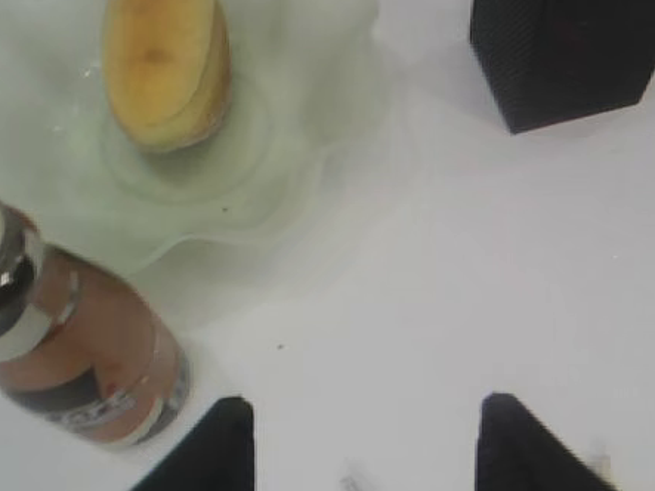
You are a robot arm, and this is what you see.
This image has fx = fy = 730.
| the spot at [209, 80] distance to camera (centimeters) | 34.9 |
| distance from camera to the spot at [438, 479] (centimeters) | 30.1 |
| the spot at [476, 371] distance from lens (centimeters) | 32.1 |
